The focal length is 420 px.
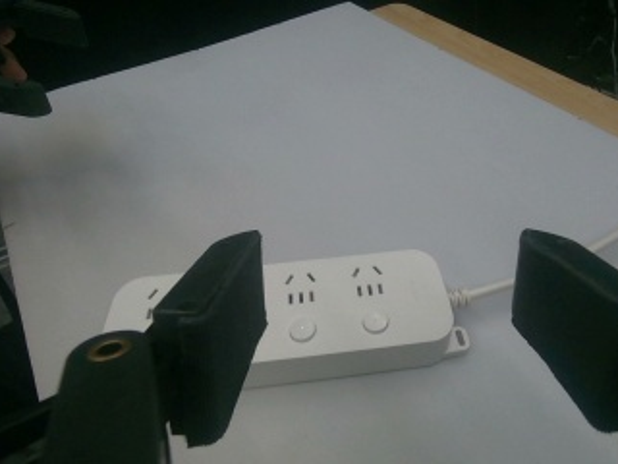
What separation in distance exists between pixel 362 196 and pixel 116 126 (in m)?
0.274

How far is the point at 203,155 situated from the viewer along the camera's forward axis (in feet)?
1.347

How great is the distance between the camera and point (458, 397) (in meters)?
0.237

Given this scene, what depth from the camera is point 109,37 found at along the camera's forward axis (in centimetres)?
55.0

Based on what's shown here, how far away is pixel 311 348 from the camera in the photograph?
0.764 ft

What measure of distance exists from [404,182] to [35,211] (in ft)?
1.034

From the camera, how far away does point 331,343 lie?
234mm

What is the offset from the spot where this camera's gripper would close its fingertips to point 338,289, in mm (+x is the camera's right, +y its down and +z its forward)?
(0, 29, 147)

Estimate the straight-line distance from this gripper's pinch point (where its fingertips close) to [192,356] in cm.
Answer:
5.7

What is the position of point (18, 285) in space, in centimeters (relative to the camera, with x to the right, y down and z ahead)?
(-21.0, 3.9, 32.2)

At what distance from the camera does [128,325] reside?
25.3 cm

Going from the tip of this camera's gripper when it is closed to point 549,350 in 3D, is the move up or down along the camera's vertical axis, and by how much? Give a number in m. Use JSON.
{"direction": "down", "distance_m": 0.019}

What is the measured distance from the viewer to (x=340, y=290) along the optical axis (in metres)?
0.257

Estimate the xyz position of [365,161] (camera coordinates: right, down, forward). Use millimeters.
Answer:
(54, -66, 388)

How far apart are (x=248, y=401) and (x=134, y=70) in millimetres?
452

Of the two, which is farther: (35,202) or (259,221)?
(35,202)

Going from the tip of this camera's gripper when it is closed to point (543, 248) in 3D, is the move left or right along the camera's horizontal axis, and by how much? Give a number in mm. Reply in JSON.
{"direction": "right", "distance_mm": 32}

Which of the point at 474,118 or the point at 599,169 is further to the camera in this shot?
the point at 474,118

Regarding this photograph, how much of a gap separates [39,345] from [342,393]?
0.654 ft

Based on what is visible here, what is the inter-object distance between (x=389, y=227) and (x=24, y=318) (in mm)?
266

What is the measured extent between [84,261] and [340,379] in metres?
0.215

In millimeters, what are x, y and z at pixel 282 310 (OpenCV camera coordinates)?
(-15, 46, 252)

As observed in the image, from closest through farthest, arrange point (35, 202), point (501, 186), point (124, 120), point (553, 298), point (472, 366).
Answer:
point (553, 298) → point (472, 366) → point (501, 186) → point (35, 202) → point (124, 120)

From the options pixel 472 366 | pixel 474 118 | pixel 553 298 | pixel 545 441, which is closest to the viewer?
pixel 553 298

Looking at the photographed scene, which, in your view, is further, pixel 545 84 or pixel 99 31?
pixel 99 31

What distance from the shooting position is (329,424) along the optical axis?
235 millimetres

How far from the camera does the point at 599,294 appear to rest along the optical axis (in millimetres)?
69
